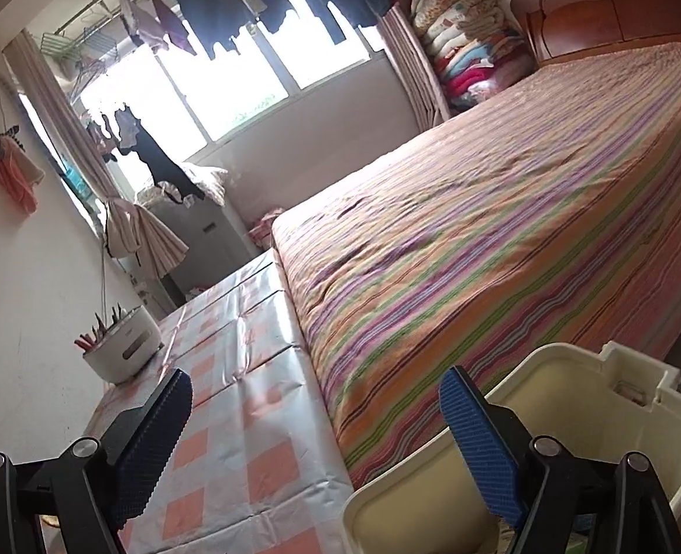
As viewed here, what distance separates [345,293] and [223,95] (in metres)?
2.590

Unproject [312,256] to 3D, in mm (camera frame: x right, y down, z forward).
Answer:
(-62, -46, 795)

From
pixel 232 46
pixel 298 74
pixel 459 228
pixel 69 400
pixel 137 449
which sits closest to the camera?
pixel 137 449

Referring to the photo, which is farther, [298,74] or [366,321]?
[298,74]

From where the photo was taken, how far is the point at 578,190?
0.407m

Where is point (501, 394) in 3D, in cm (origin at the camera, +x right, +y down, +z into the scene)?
(11.9, 8.5, 23.7)

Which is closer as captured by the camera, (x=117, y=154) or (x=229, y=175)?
(x=117, y=154)

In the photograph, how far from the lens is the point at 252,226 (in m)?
2.735

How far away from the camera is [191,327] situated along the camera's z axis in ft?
2.793

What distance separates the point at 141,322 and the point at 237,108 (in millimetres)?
2281

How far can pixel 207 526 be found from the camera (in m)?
0.253

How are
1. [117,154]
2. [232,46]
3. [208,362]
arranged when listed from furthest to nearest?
[232,46], [117,154], [208,362]

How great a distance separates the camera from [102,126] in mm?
1560

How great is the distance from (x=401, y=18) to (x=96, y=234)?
2.610 meters

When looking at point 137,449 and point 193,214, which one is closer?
point 137,449

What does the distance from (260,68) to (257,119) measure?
0.449 metres

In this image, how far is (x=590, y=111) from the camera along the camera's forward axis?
2.212 feet

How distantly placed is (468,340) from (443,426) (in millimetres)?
94

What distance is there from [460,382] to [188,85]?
2.987 metres

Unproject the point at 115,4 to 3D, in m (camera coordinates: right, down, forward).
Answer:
(-1.505, -1.904, 1.577)

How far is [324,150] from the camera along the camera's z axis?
8.949 ft

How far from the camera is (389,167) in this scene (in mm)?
1232

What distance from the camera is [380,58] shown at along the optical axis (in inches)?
102.48
